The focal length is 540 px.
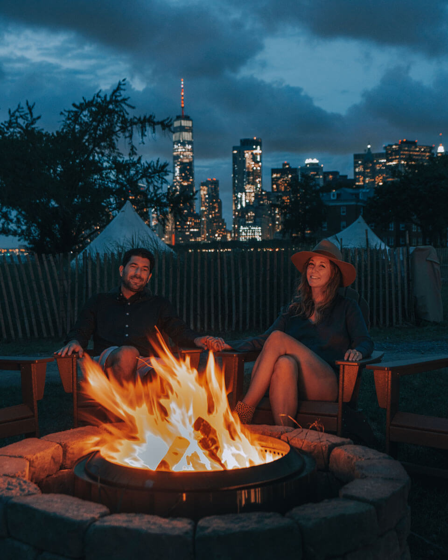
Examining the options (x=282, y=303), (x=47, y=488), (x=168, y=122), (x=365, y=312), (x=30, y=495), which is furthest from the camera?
(x=168, y=122)

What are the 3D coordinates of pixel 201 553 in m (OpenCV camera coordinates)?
(-0.07, 0.85, 1.69)

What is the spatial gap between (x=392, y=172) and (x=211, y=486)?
5160 centimetres

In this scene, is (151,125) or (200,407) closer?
(200,407)

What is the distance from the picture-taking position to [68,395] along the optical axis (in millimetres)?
5570

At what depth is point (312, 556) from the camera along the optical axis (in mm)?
1771

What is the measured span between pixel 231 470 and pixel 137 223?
1293cm

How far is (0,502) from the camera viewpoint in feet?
6.37

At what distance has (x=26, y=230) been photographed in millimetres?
21016

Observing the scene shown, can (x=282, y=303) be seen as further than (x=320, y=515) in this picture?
Yes

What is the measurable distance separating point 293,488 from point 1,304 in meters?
8.44

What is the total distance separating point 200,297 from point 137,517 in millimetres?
8118

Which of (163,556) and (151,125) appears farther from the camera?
(151,125)

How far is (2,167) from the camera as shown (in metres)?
17.9

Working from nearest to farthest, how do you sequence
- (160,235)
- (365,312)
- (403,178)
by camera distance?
(365,312)
(160,235)
(403,178)

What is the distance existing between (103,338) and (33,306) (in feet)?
20.1

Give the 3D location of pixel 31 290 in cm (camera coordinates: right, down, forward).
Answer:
(-340, 19, 958)

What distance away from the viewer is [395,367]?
2936 mm

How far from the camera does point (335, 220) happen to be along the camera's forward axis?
73.0m

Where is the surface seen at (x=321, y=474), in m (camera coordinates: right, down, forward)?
(0.47, 0.94, 2.64)

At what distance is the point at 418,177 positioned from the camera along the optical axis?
44438mm

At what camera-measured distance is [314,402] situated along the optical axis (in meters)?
3.27

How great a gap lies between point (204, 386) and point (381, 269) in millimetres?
8067
